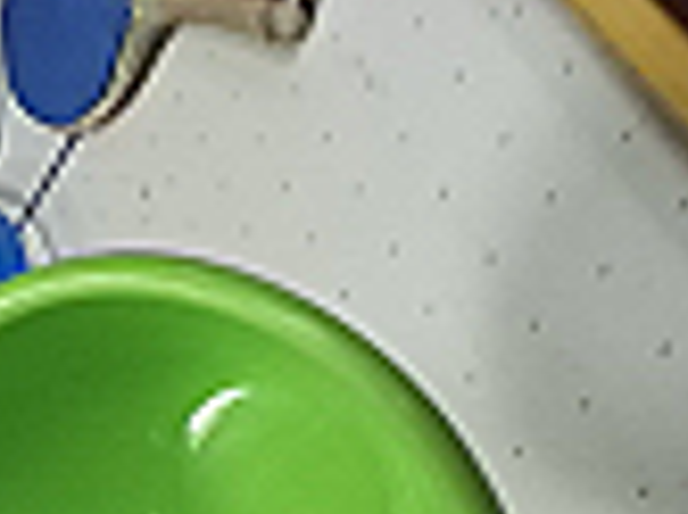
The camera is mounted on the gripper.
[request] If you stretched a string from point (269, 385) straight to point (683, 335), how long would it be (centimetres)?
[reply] 10.5 cm
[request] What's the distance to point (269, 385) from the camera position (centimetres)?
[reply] 15.0 cm
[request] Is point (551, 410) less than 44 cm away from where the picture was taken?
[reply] Yes
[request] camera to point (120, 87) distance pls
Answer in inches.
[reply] 14.0 in
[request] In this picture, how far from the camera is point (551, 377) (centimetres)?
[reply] 20.7 cm
